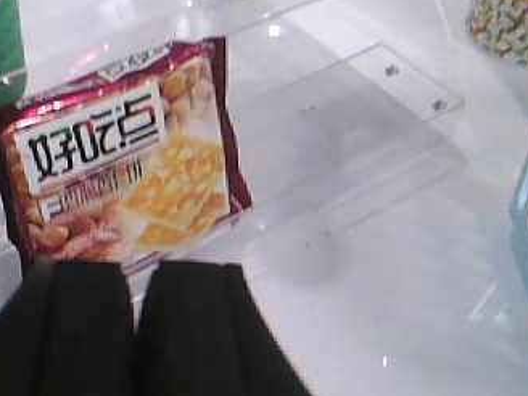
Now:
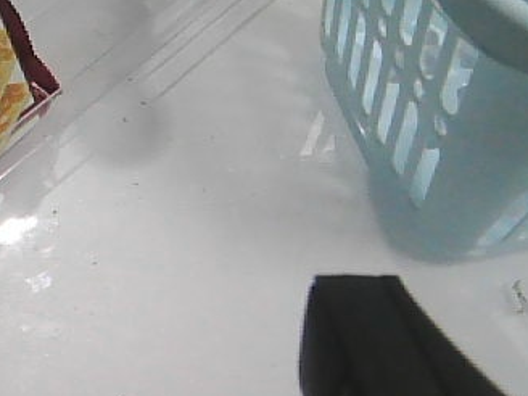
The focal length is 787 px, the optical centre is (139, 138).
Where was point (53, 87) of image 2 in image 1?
[247, 203]
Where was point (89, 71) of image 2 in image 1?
[279, 197]
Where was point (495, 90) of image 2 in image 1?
out of view
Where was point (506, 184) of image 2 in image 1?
out of view
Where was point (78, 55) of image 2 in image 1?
[271, 180]
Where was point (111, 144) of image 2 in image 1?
[292, 266]
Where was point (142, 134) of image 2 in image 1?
[322, 264]
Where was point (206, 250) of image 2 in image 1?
[372, 386]
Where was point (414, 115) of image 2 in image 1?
out of view
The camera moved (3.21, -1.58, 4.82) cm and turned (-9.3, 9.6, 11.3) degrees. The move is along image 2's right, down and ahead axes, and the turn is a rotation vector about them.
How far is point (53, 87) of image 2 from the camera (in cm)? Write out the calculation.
Match in image 1: (247, 203)
Lens distortion: small
Without the rotation = (247, 203) rotated by (9.3, -9.6, -11.3) degrees = (113, 66)
Shift in x = 113 − 53 = 60 px
Pixels from centre = 113 − 139 = -26 px
Depth = (focal length × move right − pixels from centre × move ahead) / shift = (787 × 3.21 − (-26) × 4.82) / 60 = (2526.27 − (-125.32)) / 60 = 2651.59 / 60 = 44.2 cm
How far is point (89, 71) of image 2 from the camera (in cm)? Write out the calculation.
Match in image 1: (279, 197)
Lens distortion: small
Without the rotation = (279, 197) rotated by (9.3, -9.6, -11.3) degrees = (143, 54)
Shift in x = 143 − 89 = 54 px
Pixels from centre = 143 − 139 = 4 px
Depth = (focal length × move right − pixels from centre × move ahead) / shift = (787 × 3.21 − 4 × 4.82) / 54 = (2526.27 − 19.28) / 54 = 2506.99 / 54 = 46.4 cm
